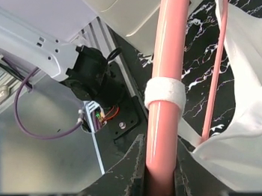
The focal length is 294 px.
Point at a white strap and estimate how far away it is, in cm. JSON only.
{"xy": [165, 92], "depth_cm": 9.9}
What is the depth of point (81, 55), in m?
0.522
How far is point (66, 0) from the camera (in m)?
0.768
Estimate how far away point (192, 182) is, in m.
0.085
